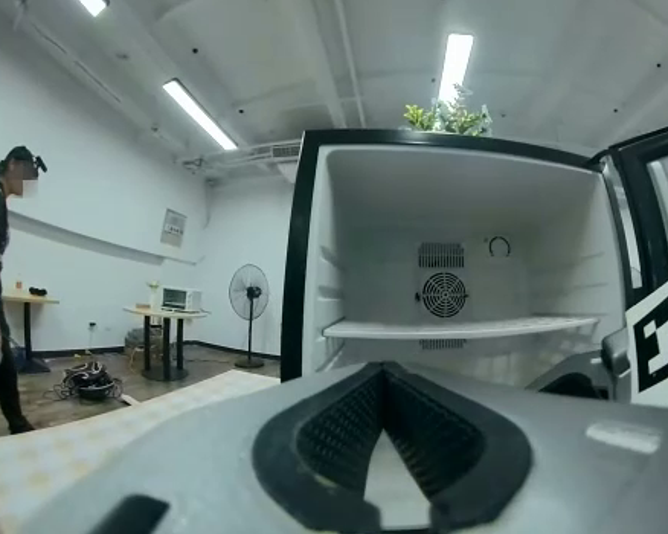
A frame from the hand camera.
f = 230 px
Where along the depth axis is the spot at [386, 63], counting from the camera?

197cm

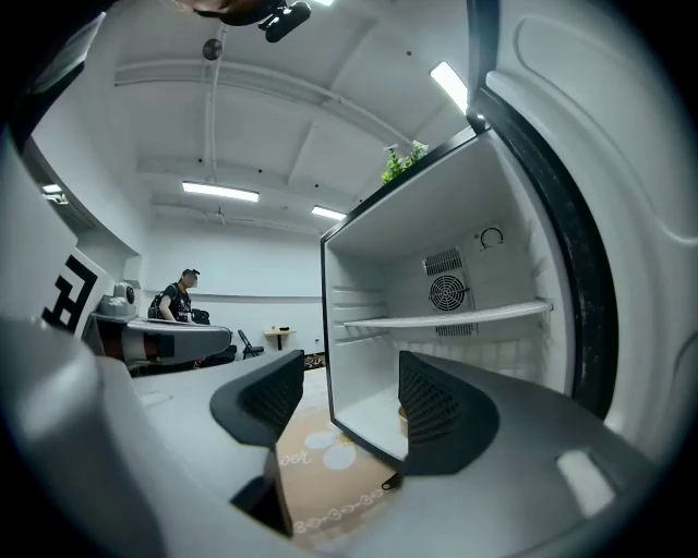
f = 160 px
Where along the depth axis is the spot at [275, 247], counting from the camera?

352cm

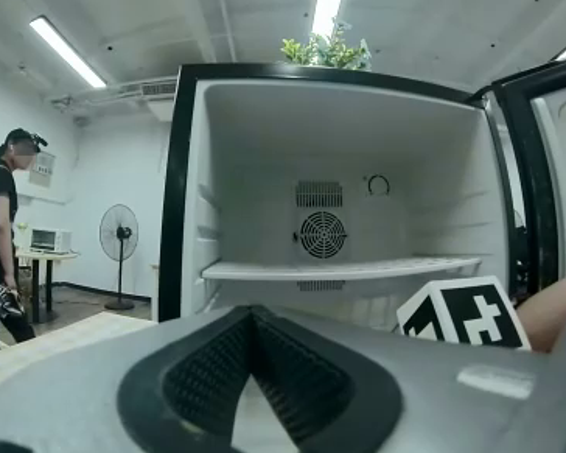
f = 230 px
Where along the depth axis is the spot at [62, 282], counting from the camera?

283cm

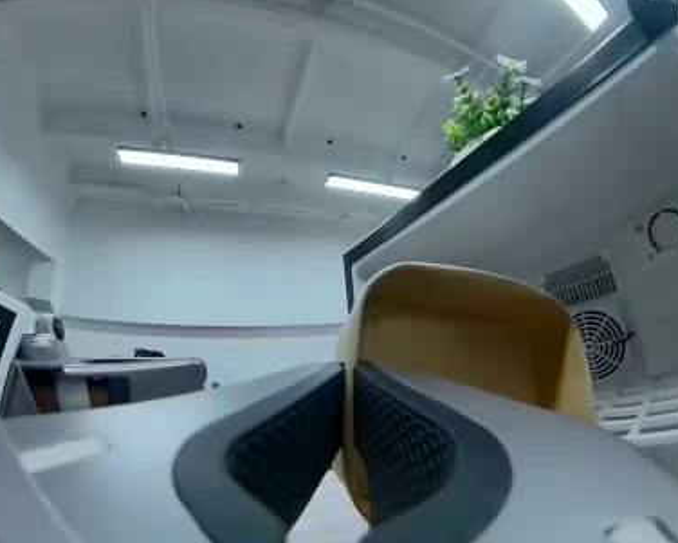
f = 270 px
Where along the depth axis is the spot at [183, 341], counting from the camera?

309cm

